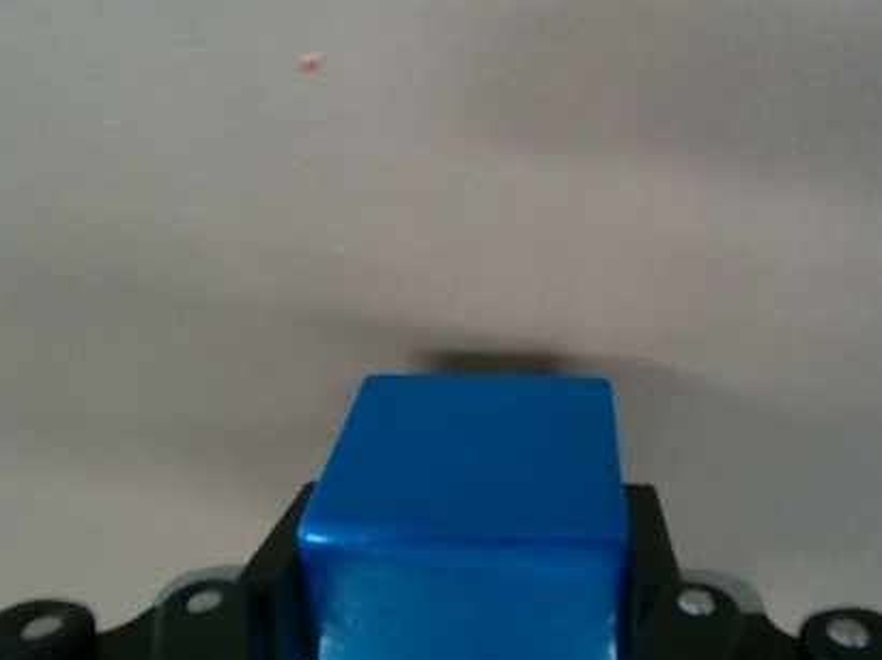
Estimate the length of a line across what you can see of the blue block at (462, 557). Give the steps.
True span ≈ 4.8 cm
Edge pixels: (302, 557), (624, 557)
Apparent span = 624 − 302 = 322 px
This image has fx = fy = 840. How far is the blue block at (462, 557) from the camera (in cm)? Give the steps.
Depth = focal length × true span ÷ apparent span = 840 × 4.8 ÷ 322 = 12.5 cm
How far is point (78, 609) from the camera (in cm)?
11.2
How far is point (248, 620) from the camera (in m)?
0.11
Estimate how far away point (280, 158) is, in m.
0.17
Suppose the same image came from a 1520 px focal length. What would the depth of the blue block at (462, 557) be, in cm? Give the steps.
Depth = focal length × true span ÷ apparent span = 1520 × 4.8 ÷ 322 = 22.7 cm
